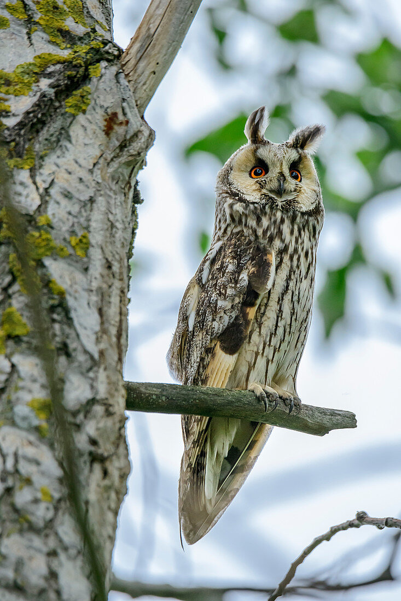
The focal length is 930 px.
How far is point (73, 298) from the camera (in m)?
0.502
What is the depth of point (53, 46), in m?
0.561
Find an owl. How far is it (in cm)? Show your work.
Pixel: (245, 311)
Edge pixels: (195, 542), (263, 106)
Apparent size = √((263 - 195)² + (542 - 106)²) = 441 px
True size ≈ 37.0 cm
Distance from the camera = focal length · true size / apparent size = 930 · 37.0 / 441 = 78.0 cm
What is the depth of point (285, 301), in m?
0.771
